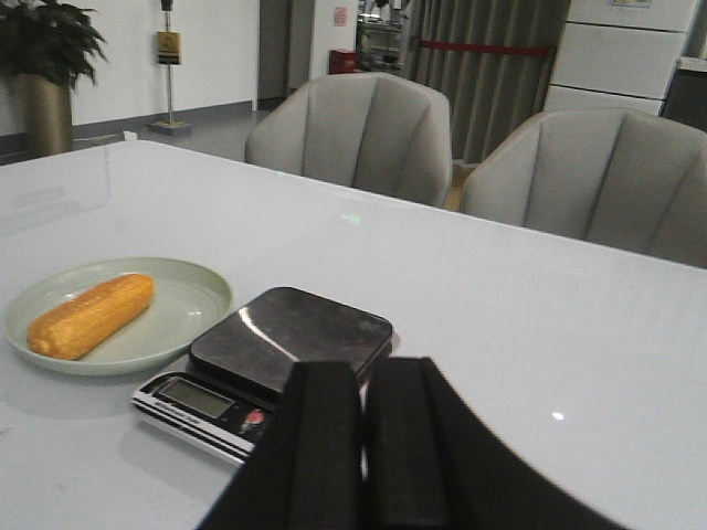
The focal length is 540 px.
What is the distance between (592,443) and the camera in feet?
1.421

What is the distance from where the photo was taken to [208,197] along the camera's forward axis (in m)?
0.886

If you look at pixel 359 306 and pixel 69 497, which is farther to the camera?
pixel 359 306

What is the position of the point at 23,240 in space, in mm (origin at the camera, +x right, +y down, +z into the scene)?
(-408, -15, 686)

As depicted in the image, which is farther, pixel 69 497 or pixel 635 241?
pixel 635 241

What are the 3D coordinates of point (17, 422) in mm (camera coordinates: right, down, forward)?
(-245, 125, 403)

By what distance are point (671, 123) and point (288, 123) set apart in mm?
783

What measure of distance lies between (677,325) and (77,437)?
612 mm

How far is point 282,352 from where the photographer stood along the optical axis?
443 mm

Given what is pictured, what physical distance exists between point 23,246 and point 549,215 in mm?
923

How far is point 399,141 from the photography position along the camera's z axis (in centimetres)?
121.4

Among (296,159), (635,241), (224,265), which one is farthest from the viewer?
(296,159)

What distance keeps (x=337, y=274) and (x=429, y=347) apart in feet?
0.570

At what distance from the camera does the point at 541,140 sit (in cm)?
110.7

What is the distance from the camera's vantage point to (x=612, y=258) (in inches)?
30.84

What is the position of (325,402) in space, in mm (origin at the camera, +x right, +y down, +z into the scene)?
(-4, 27, 96)

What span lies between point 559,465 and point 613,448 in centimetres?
5.4

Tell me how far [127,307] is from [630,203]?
92.6 centimetres

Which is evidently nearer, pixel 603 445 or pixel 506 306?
pixel 603 445

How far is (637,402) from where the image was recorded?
1.591ft

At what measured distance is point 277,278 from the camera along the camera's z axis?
64.1 centimetres

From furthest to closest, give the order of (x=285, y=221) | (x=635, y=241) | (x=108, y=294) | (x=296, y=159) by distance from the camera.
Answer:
(x=296, y=159), (x=635, y=241), (x=285, y=221), (x=108, y=294)

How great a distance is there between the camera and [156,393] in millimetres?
408
